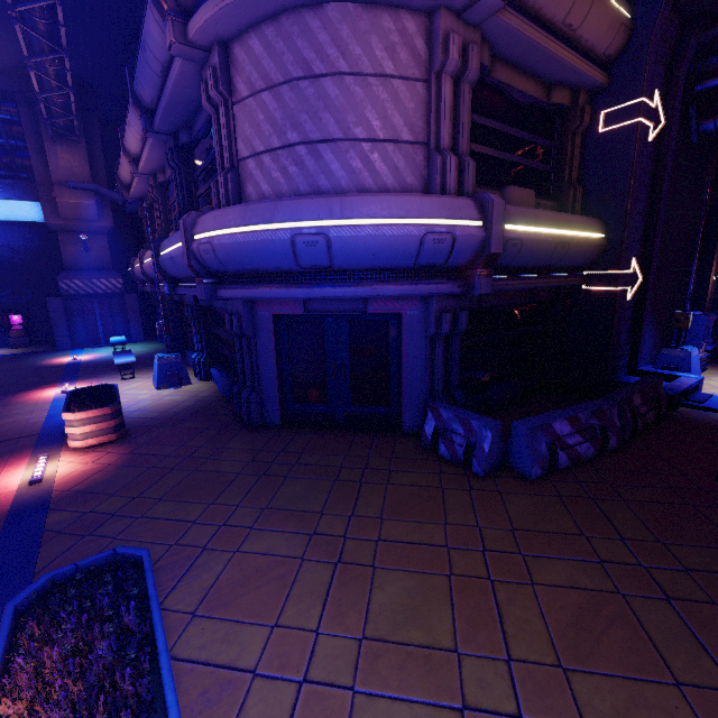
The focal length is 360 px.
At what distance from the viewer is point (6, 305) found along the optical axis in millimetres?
20250

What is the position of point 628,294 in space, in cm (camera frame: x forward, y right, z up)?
(953, 716, 171)

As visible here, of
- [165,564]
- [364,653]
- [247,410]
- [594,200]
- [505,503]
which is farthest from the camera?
[594,200]

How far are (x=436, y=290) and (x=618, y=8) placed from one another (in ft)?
25.1

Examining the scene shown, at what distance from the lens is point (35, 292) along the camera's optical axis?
20.9m

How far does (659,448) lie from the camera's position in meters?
6.91

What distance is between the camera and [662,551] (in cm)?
438

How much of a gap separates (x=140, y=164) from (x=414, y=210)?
42.8 feet

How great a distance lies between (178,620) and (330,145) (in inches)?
278

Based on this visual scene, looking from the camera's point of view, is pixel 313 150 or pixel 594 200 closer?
pixel 313 150

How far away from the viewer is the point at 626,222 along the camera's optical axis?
8.79 meters

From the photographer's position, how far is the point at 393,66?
6121 millimetres

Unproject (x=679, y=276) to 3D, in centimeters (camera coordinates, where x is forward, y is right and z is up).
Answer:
(1304, 1163, 299)

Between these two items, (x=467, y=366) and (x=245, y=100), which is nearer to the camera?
(x=245, y=100)

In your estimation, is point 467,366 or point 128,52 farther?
point 128,52

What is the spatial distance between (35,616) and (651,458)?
8.72 metres

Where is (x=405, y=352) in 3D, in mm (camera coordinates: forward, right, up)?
(7488, 971, 129)

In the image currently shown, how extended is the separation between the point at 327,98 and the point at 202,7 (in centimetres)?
254

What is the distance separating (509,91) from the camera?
25.6 feet

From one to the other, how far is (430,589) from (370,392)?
14.5 ft

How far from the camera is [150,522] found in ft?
17.0

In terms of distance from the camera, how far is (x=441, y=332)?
7168mm

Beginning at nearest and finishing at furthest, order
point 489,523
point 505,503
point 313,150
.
point 489,523
point 505,503
point 313,150
